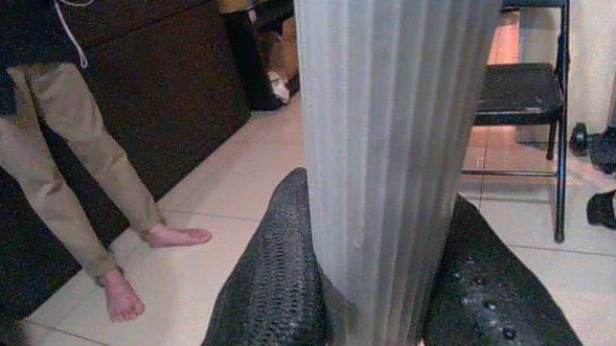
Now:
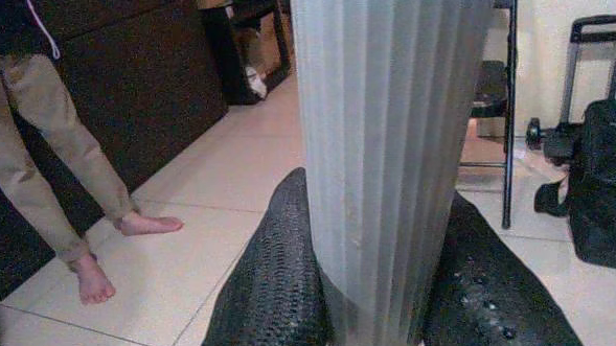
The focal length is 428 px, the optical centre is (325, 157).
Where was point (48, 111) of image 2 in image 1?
[75, 121]
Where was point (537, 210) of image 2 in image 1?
[591, 222]
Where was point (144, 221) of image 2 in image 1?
[171, 233]
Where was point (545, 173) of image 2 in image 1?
[595, 181]
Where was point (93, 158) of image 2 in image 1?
[119, 168]
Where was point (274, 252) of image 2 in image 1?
on the gripper
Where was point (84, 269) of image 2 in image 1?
[111, 284]
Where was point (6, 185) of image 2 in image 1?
[34, 198]
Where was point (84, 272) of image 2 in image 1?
[111, 287]
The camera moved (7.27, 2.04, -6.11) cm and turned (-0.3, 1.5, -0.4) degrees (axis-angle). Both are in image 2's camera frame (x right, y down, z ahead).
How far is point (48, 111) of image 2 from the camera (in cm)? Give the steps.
In image 1: (75, 121)
Lens distortion: small
Without the rotation = (75, 121) rotated by (0.3, -1.5, 0.4) degrees = (60, 116)
Parallax in x = 60 - 48 = 12 px
Pixels from centre = 60 - 325 = -265 px
Depth = (focal length × move right - pixels from centre × move ahead) / parallax = (428 × 7.27 - (-265) × (-6.11)) / 12 = (3111.56 - 1619.15) / 12 = 1492.41 / 12 = 124.4 cm
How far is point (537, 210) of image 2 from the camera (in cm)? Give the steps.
In image 1: (591, 222)
Lens distortion: small
Without the rotation = (591, 222) rotated by (0.3, -1.5, 0.4) degrees = (575, 220)
Parallax in x = 575 - 537 = 38 px
Pixels from centre = 575 - 325 = 250 px
Depth = (focal length × move right - pixels from centre × move ahead) / parallax = (428 × 7.27 - 250 × (-6.11)) / 38 = (3111.56 - (-1527.5)) / 38 = 4639.06 / 38 = 122.1 cm
